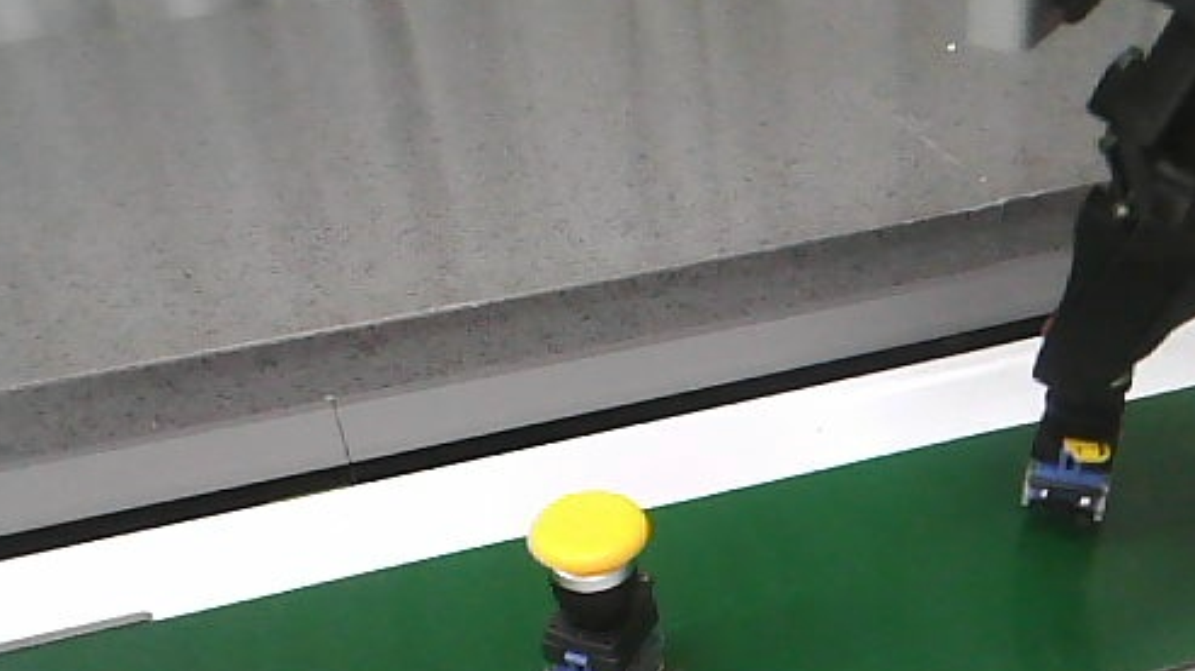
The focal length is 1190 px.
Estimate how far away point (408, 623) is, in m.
0.454
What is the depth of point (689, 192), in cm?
69.3
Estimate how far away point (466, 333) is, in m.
0.607
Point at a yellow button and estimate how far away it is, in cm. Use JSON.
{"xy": [592, 534], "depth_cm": 35.5}
